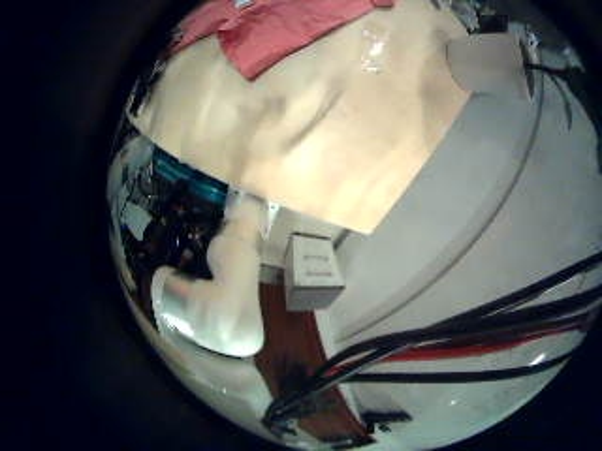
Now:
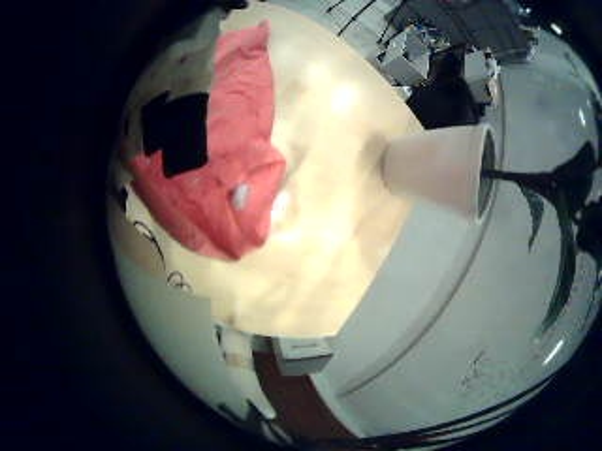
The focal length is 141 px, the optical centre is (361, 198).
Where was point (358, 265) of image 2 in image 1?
[417, 133]
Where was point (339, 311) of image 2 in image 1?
[385, 192]
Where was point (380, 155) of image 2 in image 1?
[445, 43]
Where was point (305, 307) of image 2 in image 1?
[355, 167]
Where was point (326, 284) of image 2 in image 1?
[385, 140]
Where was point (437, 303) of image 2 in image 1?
[468, 235]
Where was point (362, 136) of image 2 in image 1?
[430, 25]
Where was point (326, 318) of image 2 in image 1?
[369, 200]
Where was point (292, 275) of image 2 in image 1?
[357, 110]
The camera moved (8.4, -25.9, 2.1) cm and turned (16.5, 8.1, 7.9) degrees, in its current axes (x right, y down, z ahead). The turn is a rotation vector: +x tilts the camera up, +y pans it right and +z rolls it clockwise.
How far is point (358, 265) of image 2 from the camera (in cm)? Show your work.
Match in image 1: (417, 133)
Lens distortion: too large to triangulate
Depth by eye ≈ 35.5 cm
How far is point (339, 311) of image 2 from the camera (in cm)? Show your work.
Match in image 1: (385, 192)
Lens distortion: too large to triangulate
Depth by eye ≈ 36.0 cm
